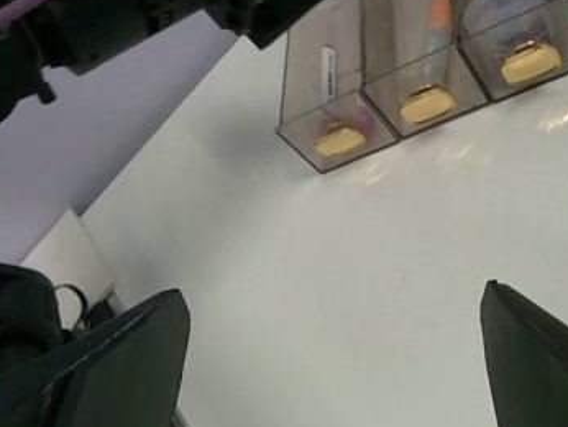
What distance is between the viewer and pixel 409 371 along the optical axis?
0.397 meters

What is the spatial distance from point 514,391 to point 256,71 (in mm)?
618

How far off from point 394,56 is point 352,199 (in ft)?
0.476

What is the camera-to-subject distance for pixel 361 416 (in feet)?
1.320

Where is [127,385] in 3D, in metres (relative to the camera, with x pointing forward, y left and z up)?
(0.116, 0.027, -0.030)

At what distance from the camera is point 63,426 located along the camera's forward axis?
0.302ft

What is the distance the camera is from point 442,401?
14.69 inches

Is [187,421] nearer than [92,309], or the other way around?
[187,421]

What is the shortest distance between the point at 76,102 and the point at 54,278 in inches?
7.72

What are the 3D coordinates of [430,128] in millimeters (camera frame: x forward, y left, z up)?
(498, -115, 66)

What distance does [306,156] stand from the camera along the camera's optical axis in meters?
0.521

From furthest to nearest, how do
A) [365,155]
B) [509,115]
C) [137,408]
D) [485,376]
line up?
[365,155]
[509,115]
[485,376]
[137,408]

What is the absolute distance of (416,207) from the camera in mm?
465

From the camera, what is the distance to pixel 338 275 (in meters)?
0.477

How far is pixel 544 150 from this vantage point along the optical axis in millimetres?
421

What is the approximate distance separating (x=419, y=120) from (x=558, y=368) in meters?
0.403

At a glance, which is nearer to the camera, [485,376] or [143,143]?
[485,376]

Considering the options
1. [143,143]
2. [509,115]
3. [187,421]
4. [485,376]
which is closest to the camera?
[485,376]

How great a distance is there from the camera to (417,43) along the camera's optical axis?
561 millimetres

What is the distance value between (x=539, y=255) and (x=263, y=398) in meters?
0.214

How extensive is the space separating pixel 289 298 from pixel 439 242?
0.126 meters

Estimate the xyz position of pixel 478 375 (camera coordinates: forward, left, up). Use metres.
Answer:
(0.367, -0.113, -0.094)

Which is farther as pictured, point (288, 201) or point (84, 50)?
point (288, 201)
